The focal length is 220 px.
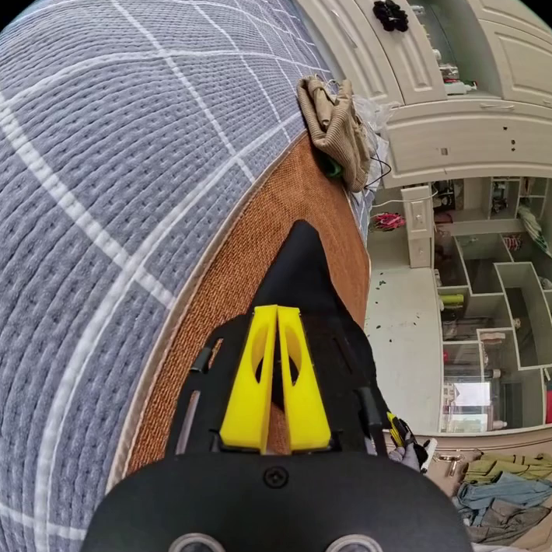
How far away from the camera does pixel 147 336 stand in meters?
0.213

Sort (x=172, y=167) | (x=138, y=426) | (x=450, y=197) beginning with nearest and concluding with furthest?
(x=138, y=426) → (x=172, y=167) → (x=450, y=197)

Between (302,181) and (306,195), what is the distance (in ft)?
0.150

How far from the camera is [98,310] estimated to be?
0.565 feet

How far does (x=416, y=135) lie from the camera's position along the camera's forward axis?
59.74 inches

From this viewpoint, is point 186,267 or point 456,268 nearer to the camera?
point 186,267

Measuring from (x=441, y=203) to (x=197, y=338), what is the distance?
3903 millimetres

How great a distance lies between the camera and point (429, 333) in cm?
215.6

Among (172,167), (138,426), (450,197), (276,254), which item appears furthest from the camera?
(450,197)

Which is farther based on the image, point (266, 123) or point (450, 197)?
point (450, 197)

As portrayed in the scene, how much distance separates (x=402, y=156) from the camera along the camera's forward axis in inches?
68.01

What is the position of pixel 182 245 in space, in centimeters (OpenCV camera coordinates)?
(-12.2, -4.3, 27.5)

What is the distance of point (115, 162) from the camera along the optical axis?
19.9 centimetres

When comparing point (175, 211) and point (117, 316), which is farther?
point (175, 211)

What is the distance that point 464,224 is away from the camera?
268.7cm

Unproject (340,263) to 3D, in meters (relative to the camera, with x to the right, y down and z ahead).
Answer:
(0.251, -0.054, 0.847)

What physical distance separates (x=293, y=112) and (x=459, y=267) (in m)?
3.571

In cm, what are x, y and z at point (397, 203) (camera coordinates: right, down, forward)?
(132.8, -84.5, 217.4)

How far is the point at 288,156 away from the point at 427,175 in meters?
1.968

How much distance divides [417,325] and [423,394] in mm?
847

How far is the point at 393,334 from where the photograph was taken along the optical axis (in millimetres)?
2385

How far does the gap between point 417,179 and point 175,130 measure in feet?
7.630

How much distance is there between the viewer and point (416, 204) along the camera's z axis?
197.0 cm
